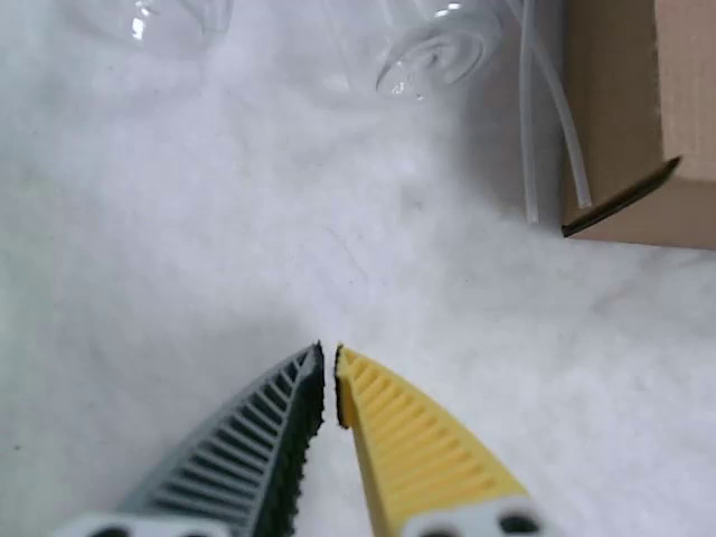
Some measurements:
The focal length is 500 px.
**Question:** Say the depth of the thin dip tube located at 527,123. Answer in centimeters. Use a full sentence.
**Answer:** From where the picture was taken, the thin dip tube located at 527,123 is about 16 cm away.

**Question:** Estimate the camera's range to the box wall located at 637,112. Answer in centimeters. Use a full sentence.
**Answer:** The camera sees the box wall located at 637,112 at a depth of 11 cm.

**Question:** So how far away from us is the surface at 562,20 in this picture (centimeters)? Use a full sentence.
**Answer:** Along the camera's viewing axis, the surface at 562,20 is 16 cm out.

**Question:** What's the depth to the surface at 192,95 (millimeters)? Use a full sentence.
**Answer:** In this image, the depth of the surface at 192,95 is roughly 168 mm.

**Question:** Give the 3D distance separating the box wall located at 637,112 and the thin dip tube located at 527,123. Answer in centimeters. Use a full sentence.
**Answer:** Taking depth into account, the box wall located at 637,112 and the thin dip tube located at 527,123 are 5 cm apart.

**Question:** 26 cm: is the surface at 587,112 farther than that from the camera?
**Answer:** no

